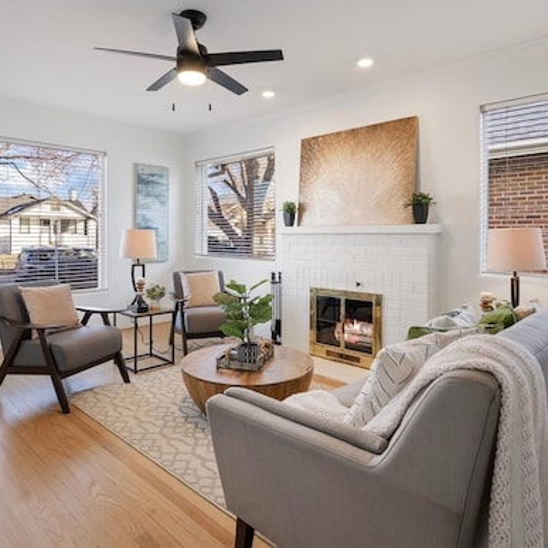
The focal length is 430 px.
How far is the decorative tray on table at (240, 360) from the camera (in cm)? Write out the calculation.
Edge pixels: (217, 357), (272, 356)
Actual span ≈ 36.9 cm
Span in the image = sqrt((272 - 217)^2 + (357 - 356)^2) = 55 px
Depth = focal length * actual span / span in the image = 430 * 36.9 / 55 = 288.5 cm
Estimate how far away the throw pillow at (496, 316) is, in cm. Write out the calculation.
Edge pixels: (480, 324), (514, 309)
Actual span ≈ 16.9 cm
Span in the image = sqrt((514 - 480)^2 + (324 - 309)^2) = 37 px
Depth = focal length * actual span / span in the image = 430 * 16.9 / 37 = 196.4 cm
